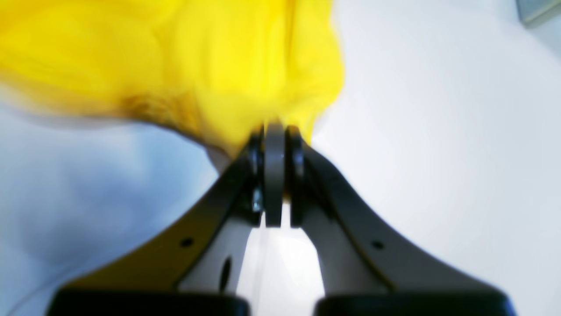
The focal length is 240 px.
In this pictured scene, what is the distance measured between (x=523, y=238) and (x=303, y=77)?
11.71 inches

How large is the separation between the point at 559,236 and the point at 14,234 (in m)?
0.536

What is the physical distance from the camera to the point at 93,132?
8.12 inches

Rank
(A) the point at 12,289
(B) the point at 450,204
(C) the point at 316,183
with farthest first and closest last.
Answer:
(B) the point at 450,204 > (A) the point at 12,289 > (C) the point at 316,183

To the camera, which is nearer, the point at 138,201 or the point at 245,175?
the point at 245,175

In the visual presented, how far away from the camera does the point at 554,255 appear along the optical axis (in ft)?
0.862

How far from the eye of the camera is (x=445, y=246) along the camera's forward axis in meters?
0.243

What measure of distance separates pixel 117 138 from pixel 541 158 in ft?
1.497

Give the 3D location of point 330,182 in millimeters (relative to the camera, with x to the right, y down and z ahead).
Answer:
(17, 8, 81)

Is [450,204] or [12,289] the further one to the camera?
[450,204]

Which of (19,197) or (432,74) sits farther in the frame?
(432,74)

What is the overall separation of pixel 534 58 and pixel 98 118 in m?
0.506

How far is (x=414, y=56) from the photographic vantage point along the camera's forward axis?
0.906ft

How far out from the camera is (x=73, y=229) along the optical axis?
19.3 cm

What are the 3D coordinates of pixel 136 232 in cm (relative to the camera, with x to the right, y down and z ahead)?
(-12.1, 6.2, 20.0)

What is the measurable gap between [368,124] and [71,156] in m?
0.275

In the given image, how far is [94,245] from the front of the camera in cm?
19.4

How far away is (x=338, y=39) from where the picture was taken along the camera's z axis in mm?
256

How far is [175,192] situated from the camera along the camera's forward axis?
8.30 inches

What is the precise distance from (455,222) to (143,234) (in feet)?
0.988

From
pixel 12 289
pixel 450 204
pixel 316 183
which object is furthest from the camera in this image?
pixel 450 204

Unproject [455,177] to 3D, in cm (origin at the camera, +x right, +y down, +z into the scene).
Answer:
(18.7, 2.0, 25.7)

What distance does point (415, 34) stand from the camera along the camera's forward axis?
28.2 centimetres
